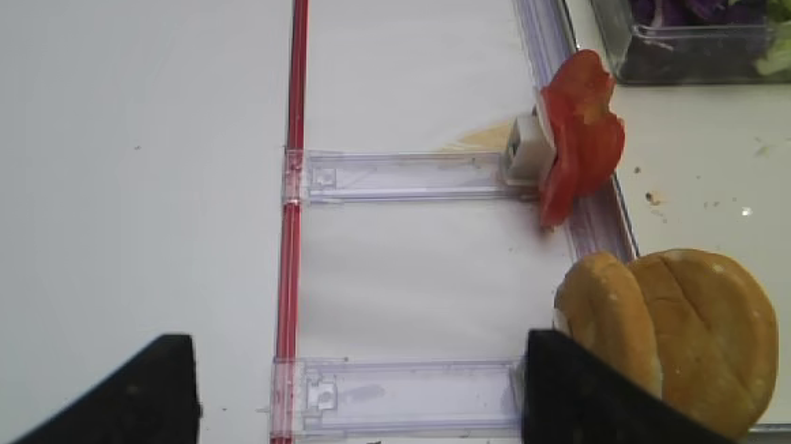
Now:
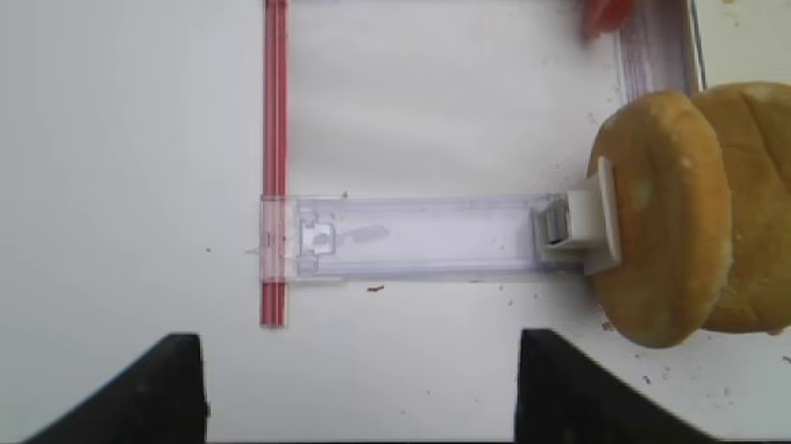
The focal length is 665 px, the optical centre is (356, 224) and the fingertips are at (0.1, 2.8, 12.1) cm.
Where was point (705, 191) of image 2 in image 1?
[630, 316]
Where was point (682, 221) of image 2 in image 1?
[617, 343]
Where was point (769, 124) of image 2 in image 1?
[684, 278]
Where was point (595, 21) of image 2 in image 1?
[544, 215]
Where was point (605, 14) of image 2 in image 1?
[550, 209]
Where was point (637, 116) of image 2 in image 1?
[578, 273]
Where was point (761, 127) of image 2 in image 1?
[679, 281]
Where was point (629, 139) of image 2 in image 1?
[576, 294]
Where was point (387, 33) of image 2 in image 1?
[381, 229]
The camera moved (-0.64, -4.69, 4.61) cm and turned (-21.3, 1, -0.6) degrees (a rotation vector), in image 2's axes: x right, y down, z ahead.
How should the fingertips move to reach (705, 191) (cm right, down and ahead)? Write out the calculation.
Match in image 1: (630, 316)
Lens distortion: small
Corrected for the turn = (630, 316) rotated by (21.3, -1, 0.6) degrees = (621, 68)
Parallax in y = 68 - 191 = -123 px
Pixels from centre = 68 - 224 = -156 px
Depth = (focal length · move down - pixels from centre · move ahead) / parallax = (665 · (-4.69) - (-156) · 4.61) / (-123) = (-3118.85 - (-719.16)) / (-123) = -2399.69 / (-123) = 19.5 cm
Right of the camera = (x - centre x) · depth / focal length = (705 - 356) · 19.5 / 665 = 10.2 cm
Down from the camera = (y - centre y) · depth / focal length = (191 - 224) · 19.5 / 665 = -1.0 cm
From the fingertips = (right, down, depth) - fingertips = (10.2, -1.0, 19.5) - (0.1, 2.8, 12.1) = (10.1, -3.8, 7.4) cm
Would closing now pinch that exact spot? no
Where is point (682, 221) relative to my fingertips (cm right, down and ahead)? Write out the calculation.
Match in image 1: (617, 343)
Lens distortion: small
Corrected for the turn = (617, 343) rotated by (21.3, -1, 0.6) degrees = (604, 96)
Parallax in y = 96 - 221 = -125 px
Pixels from centre = 96 - 224 = -128 px
Depth = (focal length · move down - pixels from centre · move ahead) / parallax = (665 · (-4.69) - (-128) · 4.61) / (-125) = (-3118.85 - (-590.08)) / (-125) = -2528.77 / (-125) = 20.2 cm
Right of the camera = (x - centre x) · depth / focal length = (682 - 356) · 20.2 / 665 = 9.9 cm
Down from the camera = (y - centre y) · depth / focal length = (221 - 224) · 20.2 / 665 = -0.1 cm
From the fingertips = (right, down, depth) - fingertips = (9.9, -0.1, 20.2) - (0.1, 2.8, 12.1) = (9.8, -2.9, 8.1) cm
Would closing now pinch that exact spot? no
